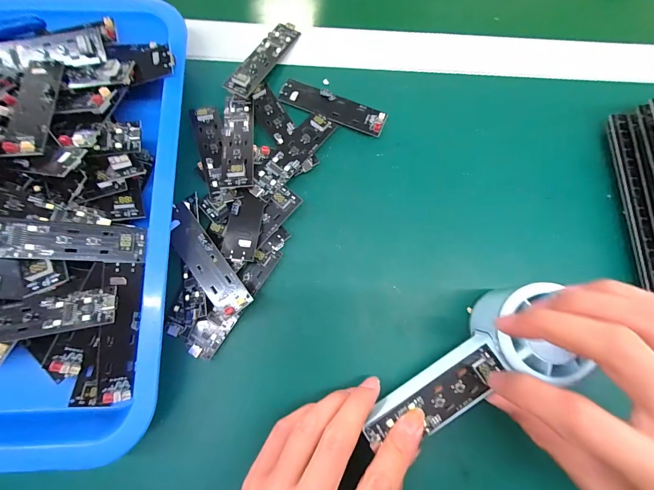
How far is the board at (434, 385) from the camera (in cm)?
19.7
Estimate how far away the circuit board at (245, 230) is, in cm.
23.5
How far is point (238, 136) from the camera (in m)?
0.246
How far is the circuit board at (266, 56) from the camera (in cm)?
27.8
